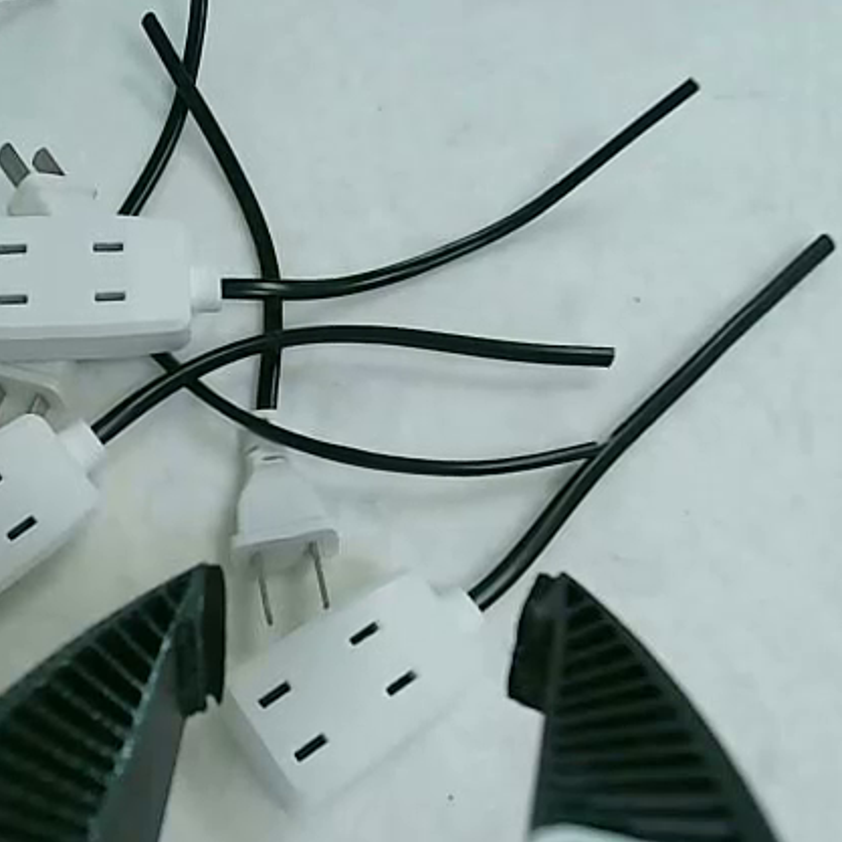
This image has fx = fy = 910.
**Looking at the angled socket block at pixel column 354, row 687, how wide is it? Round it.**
The angled socket block at pixel column 354, row 687: about 3 cm.

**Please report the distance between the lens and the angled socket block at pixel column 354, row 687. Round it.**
I'd estimate 18 cm.

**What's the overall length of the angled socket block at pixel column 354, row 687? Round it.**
Estimated 6 cm.

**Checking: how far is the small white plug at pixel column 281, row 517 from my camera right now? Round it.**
Close to 20 cm.

